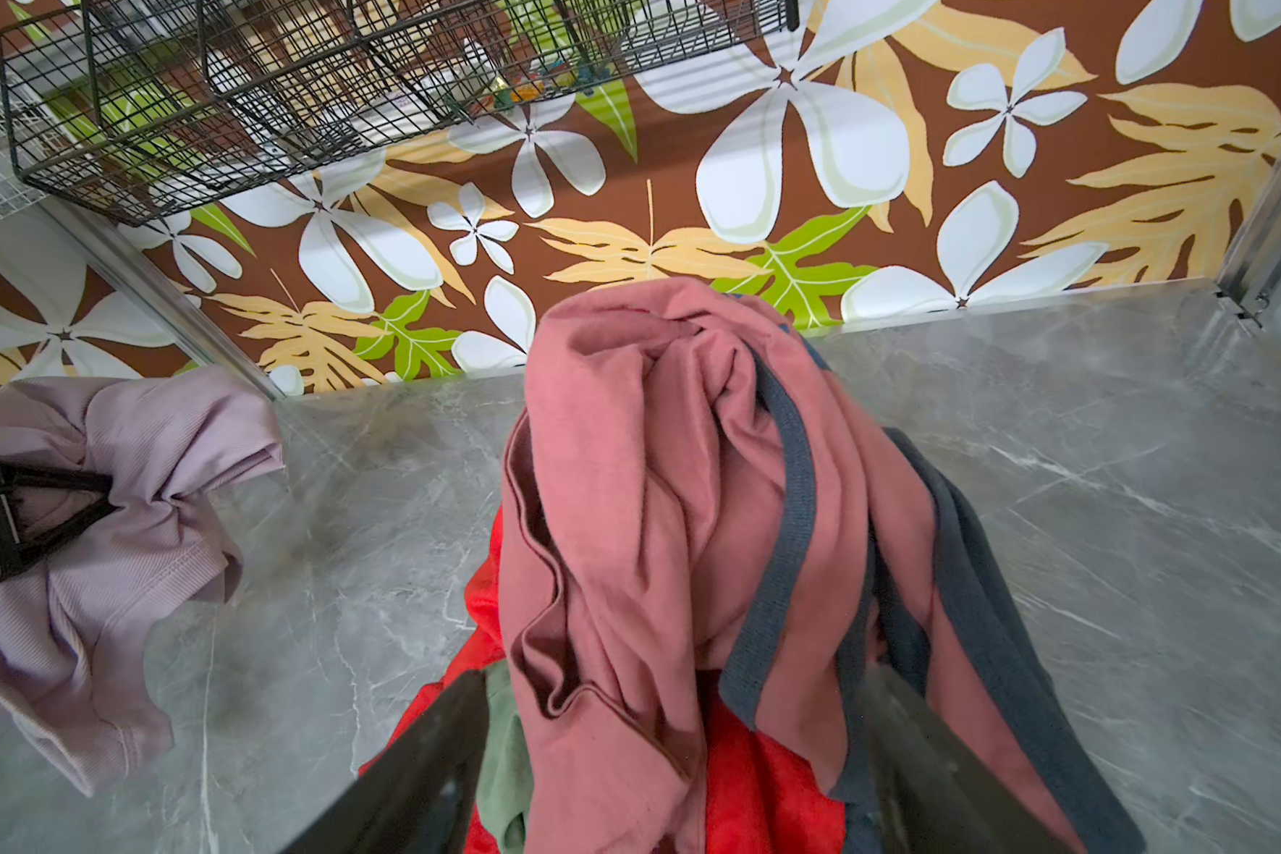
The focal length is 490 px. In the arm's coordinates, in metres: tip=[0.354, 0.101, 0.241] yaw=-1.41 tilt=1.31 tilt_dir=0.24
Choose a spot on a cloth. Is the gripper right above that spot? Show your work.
Cloth: at (182, 436)
Where the gripper would land: (768, 839)
Gap right in the image ≈ -0.371 m
Gap up in the image ≈ 0.213 m
Image right, in the arm's axes = (cos(yaw), sin(yaw)) = (cos(-1.41), sin(-1.41)) = (0.160, -0.987)
Image up, in the arm's axes = (-sin(yaw), cos(yaw)) = (0.987, 0.160)
Move = gap right × image right + gap up × image up = -0.371 × (0.160, -0.987) + 0.213 × (0.987, 0.160) = (0.151, 0.400) m
New position = tip + move = (0.354, 0.101) + (0.151, 0.400) = (0.505, 0.501) m
Length of the move = √(0.151² + 0.400²) = 0.428 m
Lined up (within 0.02 m)? 0.428 ≥ 0.02, so no
